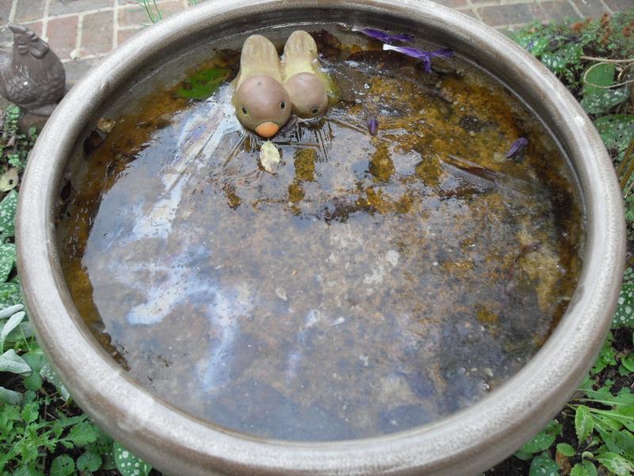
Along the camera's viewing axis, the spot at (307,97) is 637 mm out.
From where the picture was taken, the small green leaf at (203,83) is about 681 mm away.
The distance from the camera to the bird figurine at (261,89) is 621 mm.
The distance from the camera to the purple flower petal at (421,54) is 673 mm.
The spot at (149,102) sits 660 mm from the camera.
